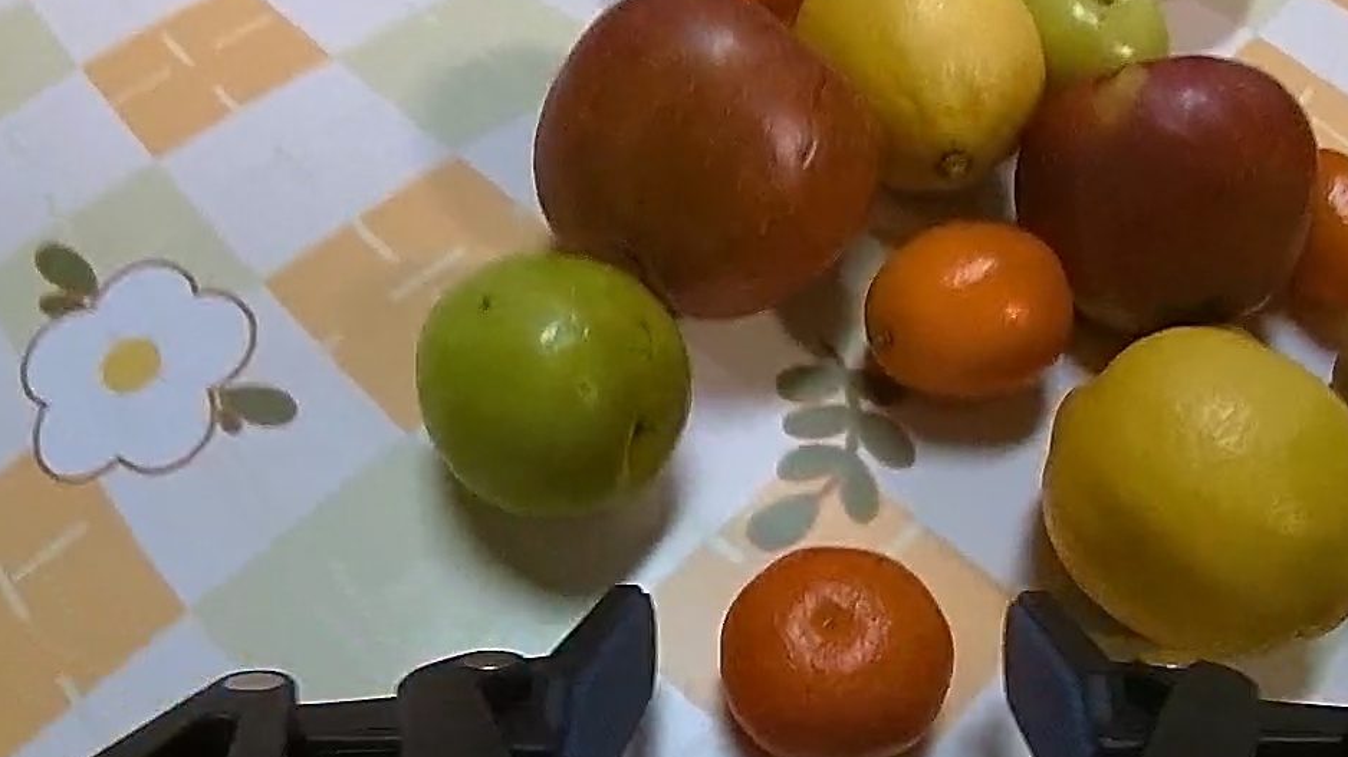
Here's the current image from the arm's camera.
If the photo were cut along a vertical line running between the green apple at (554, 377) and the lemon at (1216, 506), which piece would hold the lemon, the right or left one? Right.
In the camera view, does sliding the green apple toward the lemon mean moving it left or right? Right.
